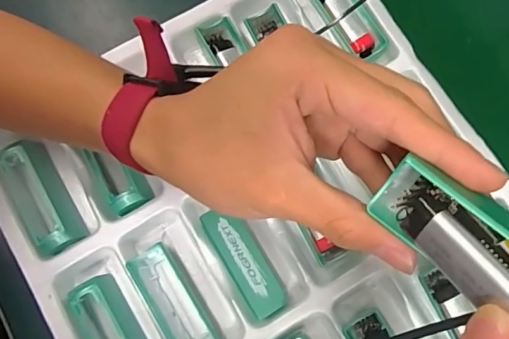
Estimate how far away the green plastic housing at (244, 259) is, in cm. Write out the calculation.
Edge pixels: (209, 210), (271, 317)
Real size: about 8.5 cm
Size in the image = sqrt((271 - 209)^2 + (317 - 210)^2) = 124 px
Focal length: about 470 px
Distance from the camera = focal length * real size / size in the image = 470 * 8.5 / 124 = 32.2 cm
